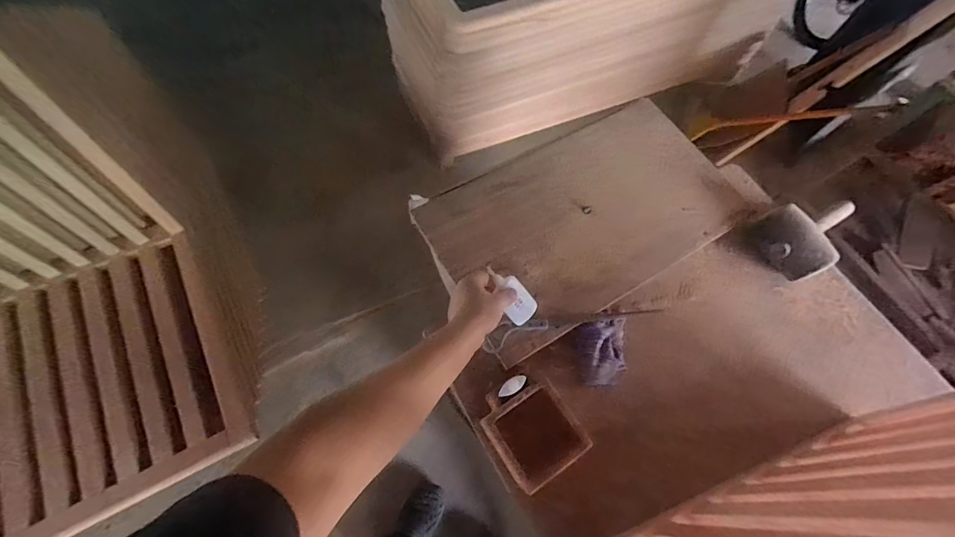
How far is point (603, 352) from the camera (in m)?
0.670
